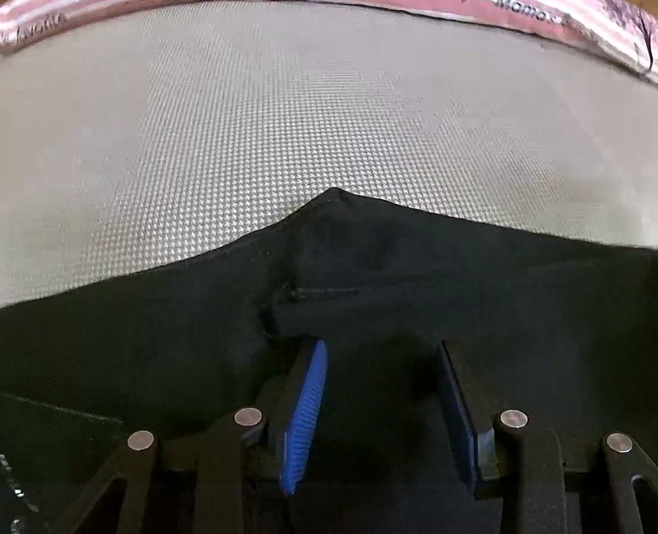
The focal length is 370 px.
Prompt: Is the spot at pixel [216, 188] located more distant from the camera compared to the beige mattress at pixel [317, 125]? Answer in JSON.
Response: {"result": false}

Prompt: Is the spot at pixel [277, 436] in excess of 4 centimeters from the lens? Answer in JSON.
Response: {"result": true}

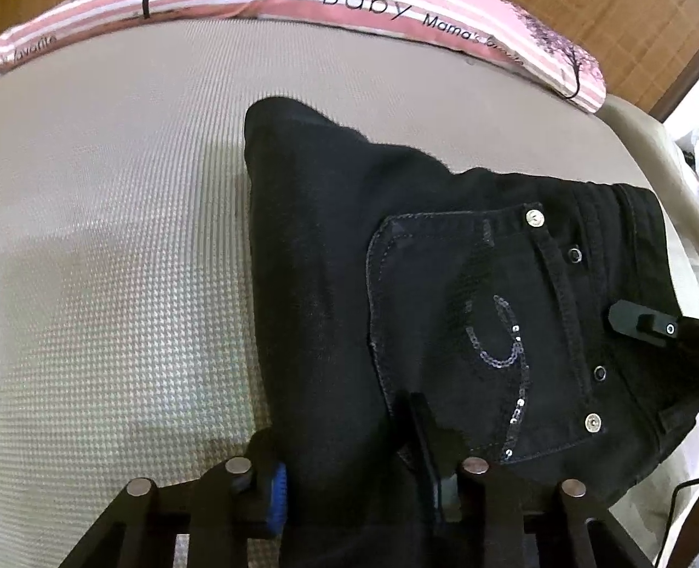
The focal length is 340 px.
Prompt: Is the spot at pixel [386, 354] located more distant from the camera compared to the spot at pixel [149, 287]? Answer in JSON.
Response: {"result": false}

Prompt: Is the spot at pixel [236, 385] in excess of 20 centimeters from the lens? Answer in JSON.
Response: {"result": false}

